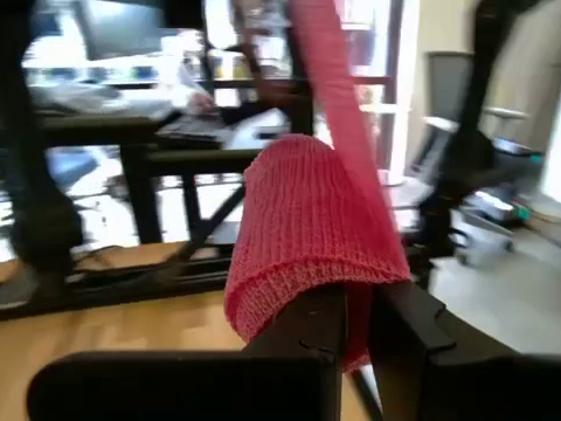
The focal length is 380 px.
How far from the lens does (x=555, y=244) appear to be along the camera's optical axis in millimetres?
2235

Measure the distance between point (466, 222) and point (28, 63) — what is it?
8.411ft

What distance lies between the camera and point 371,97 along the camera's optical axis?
337.8cm

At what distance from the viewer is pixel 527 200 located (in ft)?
8.593

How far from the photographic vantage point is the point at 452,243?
651 millimetres

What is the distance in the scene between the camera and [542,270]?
197.0 centimetres

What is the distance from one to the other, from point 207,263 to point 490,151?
1.977 metres

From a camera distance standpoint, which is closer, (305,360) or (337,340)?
(305,360)

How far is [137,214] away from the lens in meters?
0.973

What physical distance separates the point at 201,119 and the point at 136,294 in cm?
59.9

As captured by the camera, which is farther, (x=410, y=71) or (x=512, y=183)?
(x=410, y=71)

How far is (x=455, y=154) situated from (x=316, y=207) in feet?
1.781

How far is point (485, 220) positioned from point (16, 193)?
248.9 centimetres

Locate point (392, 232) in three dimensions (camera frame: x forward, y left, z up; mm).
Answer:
(101, -30, -6)

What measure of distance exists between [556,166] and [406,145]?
1.189 meters

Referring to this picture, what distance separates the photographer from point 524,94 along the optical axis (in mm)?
2761

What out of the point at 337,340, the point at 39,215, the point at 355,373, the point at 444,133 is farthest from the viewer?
the point at 444,133

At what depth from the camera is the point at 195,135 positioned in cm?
91.5

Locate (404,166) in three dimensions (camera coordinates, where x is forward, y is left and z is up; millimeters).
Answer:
(3351, -1131, 397)

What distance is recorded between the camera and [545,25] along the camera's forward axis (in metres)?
2.577

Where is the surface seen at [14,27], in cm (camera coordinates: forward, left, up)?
(42.5, 28.2, 19.5)

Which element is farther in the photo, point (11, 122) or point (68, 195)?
point (68, 195)

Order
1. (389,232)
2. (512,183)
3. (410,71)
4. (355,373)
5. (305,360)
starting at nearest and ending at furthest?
(305,360) < (389,232) < (355,373) < (512,183) < (410,71)
